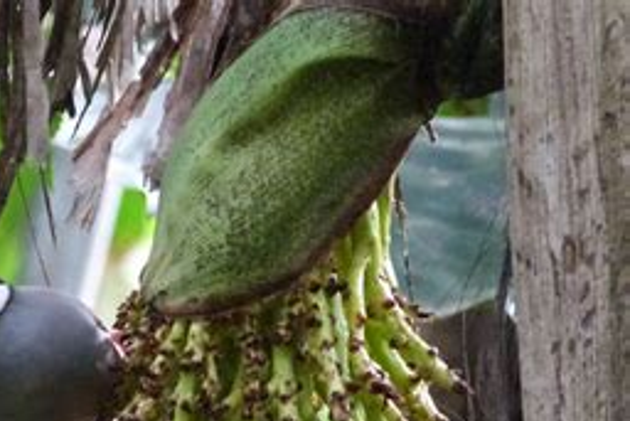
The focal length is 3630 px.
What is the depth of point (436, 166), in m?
1.206
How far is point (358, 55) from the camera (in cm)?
90.4
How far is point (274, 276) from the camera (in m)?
0.910
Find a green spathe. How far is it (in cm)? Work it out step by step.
Location: (284, 156)
Edge pixels: (161, 308), (397, 20)
Size in pixels = √((397 − 161)² + (308 − 20)²) = 372 px
True size ≈ 9.3 cm
Depth = focal length × true size ÷ size in pixels = 3630 × 9.3 ÷ 372 = 90.8 cm
